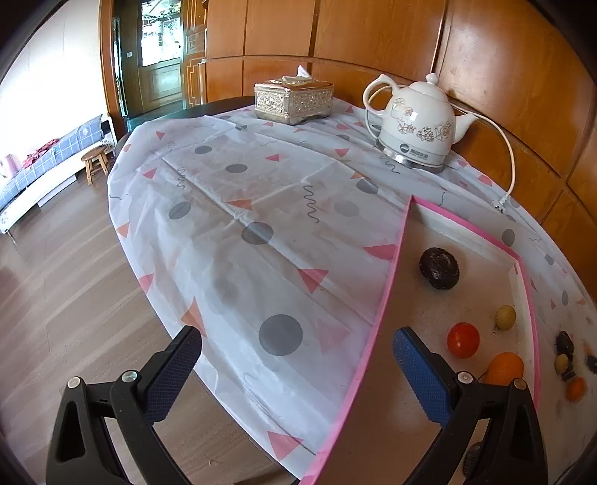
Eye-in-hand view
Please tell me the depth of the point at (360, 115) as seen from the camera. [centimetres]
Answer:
49.5 centimetres
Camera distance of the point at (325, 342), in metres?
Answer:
0.150 metres
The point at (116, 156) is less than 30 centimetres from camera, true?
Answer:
no
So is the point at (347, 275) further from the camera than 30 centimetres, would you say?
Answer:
no
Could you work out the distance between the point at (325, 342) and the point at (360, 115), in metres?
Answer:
0.574 metres
